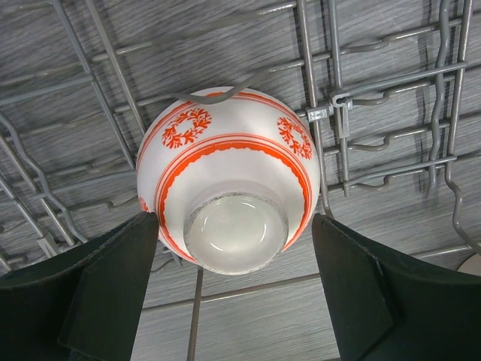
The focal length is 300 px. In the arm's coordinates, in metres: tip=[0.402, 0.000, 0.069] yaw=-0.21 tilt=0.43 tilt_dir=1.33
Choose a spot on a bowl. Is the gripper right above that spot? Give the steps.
Bowl: pixel (228, 169)
Spot straight below the gripper: (234, 218)
Gap right in the image ≈ -0.003 m
Gap up in the image ≈ 0.028 m
Image right, in the arm's axes = (cos(yaw), sin(yaw)) = (cos(-0.21), sin(-0.21)) = (0.978, -0.208)
Image up, in the arm's axes = (-sin(yaw), cos(yaw)) = (0.208, 0.978)
Move = gap right × image right + gap up × image up = -0.003 × (0.978, -0.208) + 0.028 × (0.208, 0.978) = (0.003, 0.028) m
New position = tip + move = (0.402, 0.000) + (0.003, 0.028) = (0.405, 0.028) m
Distance to move = √(0.003² + 0.028²) = 0.028 m
Lined up (within 0.02 m)? 0.028 ≥ 0.02, so no
